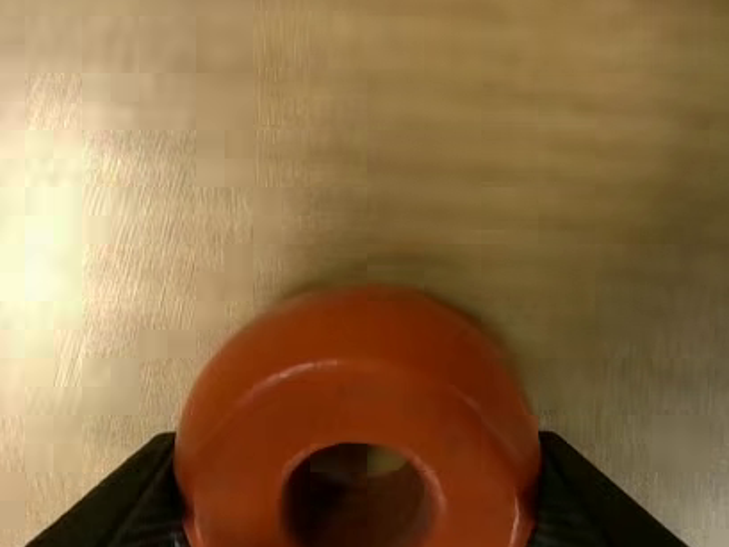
As seen in the photo, which lies farther from the camera: pixel (x=141, y=524) or pixel (x=223, y=310)? Pixel (x=223, y=310)
Checking: how far is pixel (x=401, y=171) from pixel (x=141, y=524) (inches)? 2.0 inches
What's the camera's distance to pixel (x=401, y=171) (inches)? 3.6 inches
please estimate depth for pixel (x=113, y=376)
In inches, please. 4.0 inches
Tell me the distance from the viewpoint to pixel (x=407, y=0). In inches, please. 3.3 inches
